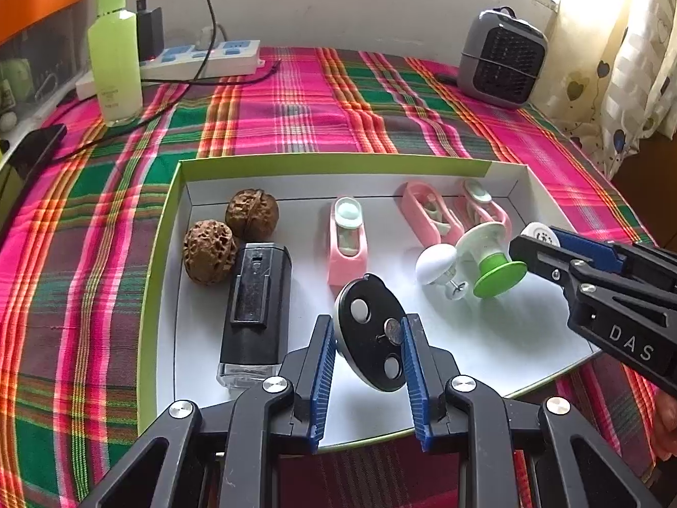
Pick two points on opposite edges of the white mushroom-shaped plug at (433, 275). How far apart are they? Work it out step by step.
Physical size: about 2.1 cm
Edge pixels: (417, 281), (456, 269)
Apparent size = sqrt((456 - 417)^2 + (281 - 269)^2) = 41 px
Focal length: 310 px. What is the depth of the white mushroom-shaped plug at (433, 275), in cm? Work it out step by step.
Distance = focal length * physical size / apparent size = 310 * 2.1 / 41 = 15.9 cm
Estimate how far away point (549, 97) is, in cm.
58.2
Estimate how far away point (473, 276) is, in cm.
17.4
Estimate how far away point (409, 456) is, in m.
0.114
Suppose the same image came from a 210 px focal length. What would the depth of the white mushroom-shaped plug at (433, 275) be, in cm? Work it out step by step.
Distance = focal length * physical size / apparent size = 210 * 2.1 / 41 = 10.8 cm
